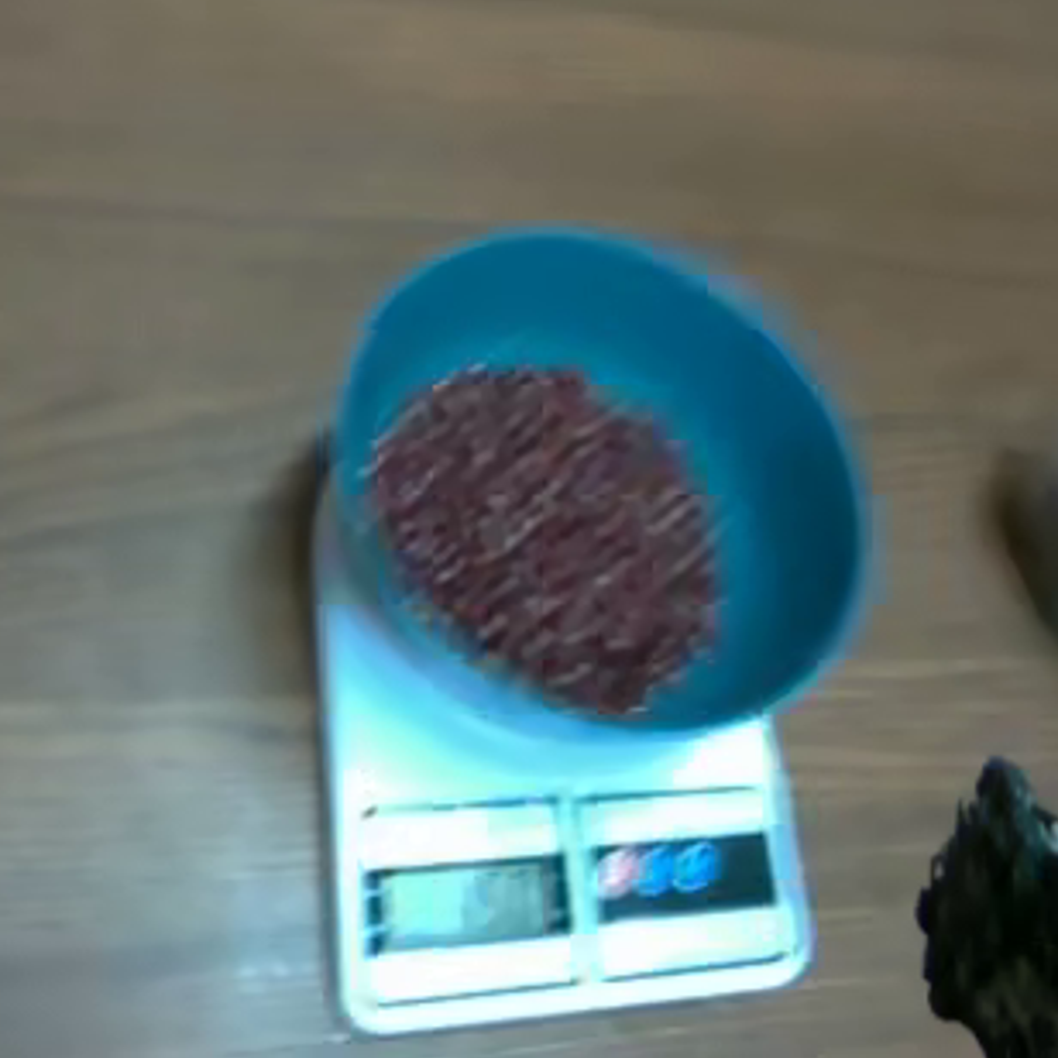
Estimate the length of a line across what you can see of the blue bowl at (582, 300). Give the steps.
Real span ≈ 16.1 cm
Edges: (602, 235), (602, 733)
Apparent span = 733 - 235 = 498 px
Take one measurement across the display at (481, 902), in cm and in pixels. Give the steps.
Real span ≈ 5.6 cm
Edges: (379, 912), (557, 896)
Apparent span = √((557 - 379)² + (912 - 896)²) = 179 px
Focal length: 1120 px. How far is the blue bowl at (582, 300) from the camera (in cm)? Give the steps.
Distance from the camera = focal length × real span / apparent span = 1120 × 16.1 / 498 = 36.2 cm
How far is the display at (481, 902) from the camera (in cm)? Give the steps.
Distance from the camera = focal length × real span / apparent span = 1120 × 5.6 / 179 = 35.0 cm
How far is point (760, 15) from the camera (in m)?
0.628
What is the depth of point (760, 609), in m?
0.366
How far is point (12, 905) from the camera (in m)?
0.321
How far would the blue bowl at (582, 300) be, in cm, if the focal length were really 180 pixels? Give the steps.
Distance from the camera = focal length × real span / apparent span = 180 × 16.1 / 498 = 5.8 cm
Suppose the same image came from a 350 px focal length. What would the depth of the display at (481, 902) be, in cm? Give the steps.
Distance from the camera = focal length × real span / apparent span = 350 × 5.6 / 179 = 10.9 cm
